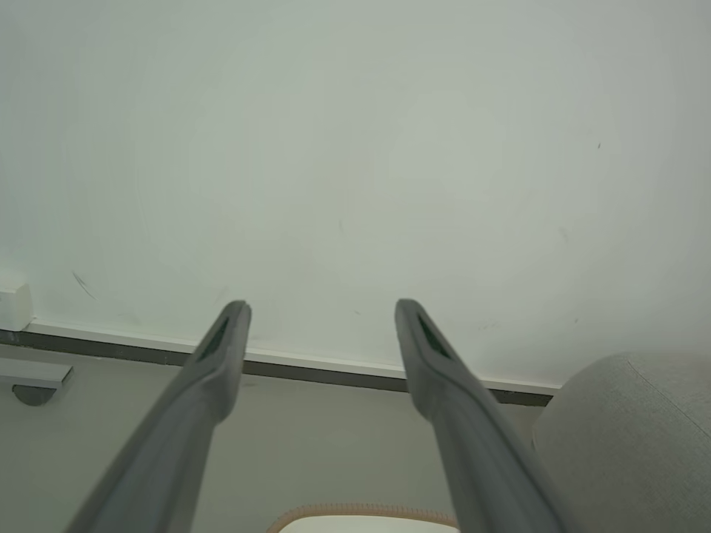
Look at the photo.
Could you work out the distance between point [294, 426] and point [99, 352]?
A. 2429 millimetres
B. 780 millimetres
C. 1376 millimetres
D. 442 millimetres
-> D. 442 millimetres
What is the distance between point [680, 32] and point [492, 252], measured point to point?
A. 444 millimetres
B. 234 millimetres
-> A. 444 millimetres
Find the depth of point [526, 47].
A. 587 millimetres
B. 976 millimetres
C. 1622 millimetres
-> A. 587 millimetres
